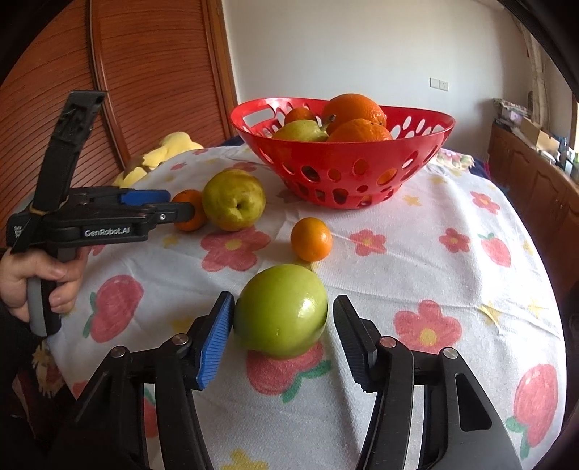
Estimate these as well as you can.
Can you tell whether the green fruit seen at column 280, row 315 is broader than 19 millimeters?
Yes
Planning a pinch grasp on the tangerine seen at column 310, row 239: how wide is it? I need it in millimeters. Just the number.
31
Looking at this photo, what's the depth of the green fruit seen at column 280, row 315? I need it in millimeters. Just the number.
95
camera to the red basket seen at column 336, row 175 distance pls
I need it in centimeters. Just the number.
16.5
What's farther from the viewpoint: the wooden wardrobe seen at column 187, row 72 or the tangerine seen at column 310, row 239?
wooden wardrobe
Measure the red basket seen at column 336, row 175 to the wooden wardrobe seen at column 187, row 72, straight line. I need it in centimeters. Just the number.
114.3
